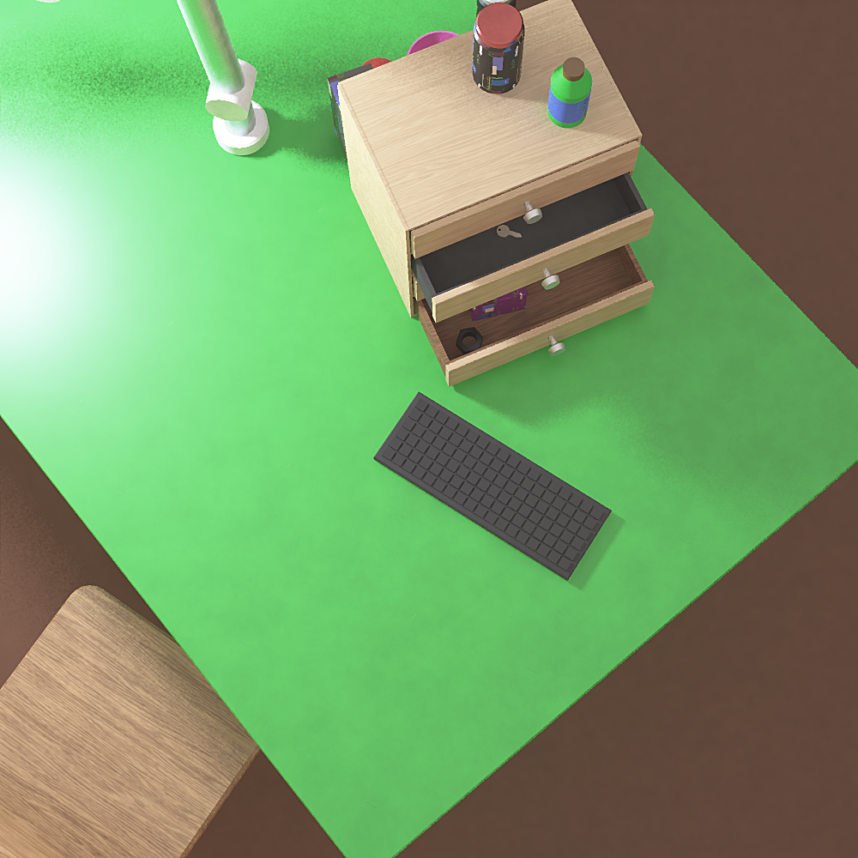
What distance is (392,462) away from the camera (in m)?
2.411

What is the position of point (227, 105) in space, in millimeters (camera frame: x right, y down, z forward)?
(-317, -509, 2430)

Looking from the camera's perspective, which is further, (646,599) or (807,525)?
(807,525)

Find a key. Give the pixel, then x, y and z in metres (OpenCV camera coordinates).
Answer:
(506, 232), at (0.118, -0.299, 2.340)

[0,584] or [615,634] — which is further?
[0,584]

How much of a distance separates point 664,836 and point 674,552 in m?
0.935

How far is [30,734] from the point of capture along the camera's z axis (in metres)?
2.690

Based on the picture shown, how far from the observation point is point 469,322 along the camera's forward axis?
2.484 m

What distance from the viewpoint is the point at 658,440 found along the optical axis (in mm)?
2433

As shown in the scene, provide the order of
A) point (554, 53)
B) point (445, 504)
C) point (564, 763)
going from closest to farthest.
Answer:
1. point (554, 53)
2. point (445, 504)
3. point (564, 763)

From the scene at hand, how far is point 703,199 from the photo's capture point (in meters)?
3.465

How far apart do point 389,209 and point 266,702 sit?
75.9 centimetres

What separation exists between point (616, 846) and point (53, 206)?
1.642 meters

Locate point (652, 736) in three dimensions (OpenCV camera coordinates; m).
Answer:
(0.454, 0.625, 3.130)

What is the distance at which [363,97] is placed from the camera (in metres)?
2.225

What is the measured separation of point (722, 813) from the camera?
10.121ft

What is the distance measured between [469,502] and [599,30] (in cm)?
162.4

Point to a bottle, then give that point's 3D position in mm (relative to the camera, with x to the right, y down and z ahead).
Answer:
[570,93], at (194, -461, 2120)

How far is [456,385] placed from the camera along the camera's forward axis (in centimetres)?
246.2
